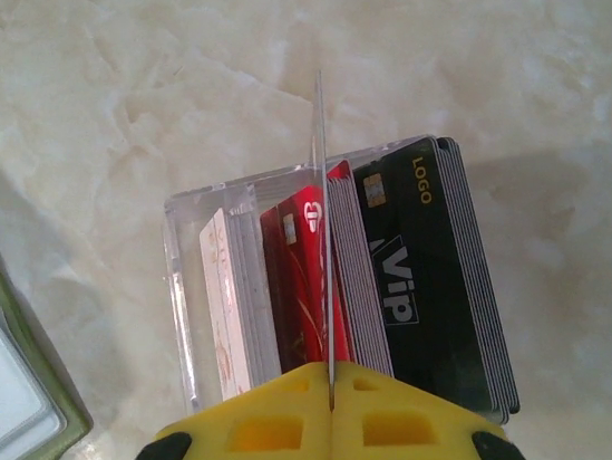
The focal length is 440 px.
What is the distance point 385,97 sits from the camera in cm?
21.4

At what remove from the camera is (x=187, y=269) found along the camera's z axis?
0.672ft

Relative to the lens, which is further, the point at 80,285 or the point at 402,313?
the point at 80,285

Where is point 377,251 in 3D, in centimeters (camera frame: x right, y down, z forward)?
(2.5, 0.8, 15.5)

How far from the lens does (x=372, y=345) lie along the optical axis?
0.436 ft

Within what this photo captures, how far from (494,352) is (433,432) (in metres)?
0.073

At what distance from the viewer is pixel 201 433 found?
65 millimetres

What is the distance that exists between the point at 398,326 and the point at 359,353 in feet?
0.073

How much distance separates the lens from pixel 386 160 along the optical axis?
5.93 inches

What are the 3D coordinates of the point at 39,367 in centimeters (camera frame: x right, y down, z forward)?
(-11.9, 6.1, 20.1)

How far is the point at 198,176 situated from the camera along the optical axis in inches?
8.39

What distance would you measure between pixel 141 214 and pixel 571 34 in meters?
0.233

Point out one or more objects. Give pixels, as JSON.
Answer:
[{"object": "clear box", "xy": [182, 285]}]

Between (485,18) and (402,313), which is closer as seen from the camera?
(402,313)

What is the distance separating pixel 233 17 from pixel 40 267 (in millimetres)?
154

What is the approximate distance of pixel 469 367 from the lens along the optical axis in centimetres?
12.9

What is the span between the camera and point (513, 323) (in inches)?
7.74

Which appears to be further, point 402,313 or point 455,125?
point 455,125
